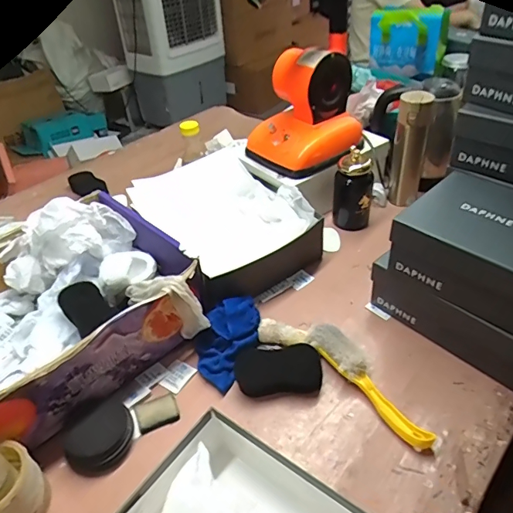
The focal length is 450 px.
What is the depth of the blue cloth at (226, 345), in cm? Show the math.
Edges: (252, 298), (203, 377)
Physical size across the view ≈ 14.9 cm
Size in the image = sqrt((252 - 203)^2 + (377 - 298)^2) = 93 px
Depth = focal length * physical size / size in the image = 450 * 14.9 / 93 = 72.1 cm
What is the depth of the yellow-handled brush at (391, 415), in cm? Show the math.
Edges: (315, 326), (432, 449)
Physical size across the view ≈ 24.4 cm
Size in the image = sqrt((432 - 315)^2 + (449 - 326)^2) = 170 px
Depth = focal length * physical size / size in the image = 450 * 24.4 / 170 = 64.6 cm
